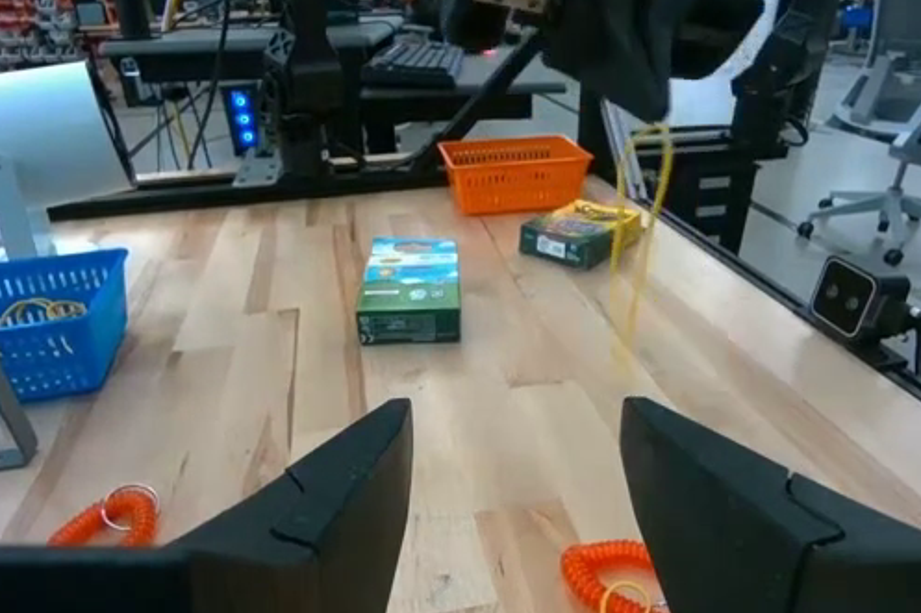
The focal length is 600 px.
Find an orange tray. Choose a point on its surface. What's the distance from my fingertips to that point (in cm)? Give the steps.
Where the fingertips would meet: pixel (522, 420), depth ~ 11.0 cm
Orange tray: pixel (512, 173), depth ~ 63.7 cm
Ahead = object depth - fingertip depth = 63.7 - 11.0 = 52.7 cm
Right of the fingertips ~ 3.9 cm
Down from the fingertips ~ -17.0 cm
Total distance = sqrt(ahead**2 + right**2 + down**2) = sqrt(52.7**2 + 3.9**2 + (-17.0)**2) = 55.5 cm
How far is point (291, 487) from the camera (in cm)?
7.0
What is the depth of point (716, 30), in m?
0.360
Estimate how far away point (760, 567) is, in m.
0.066
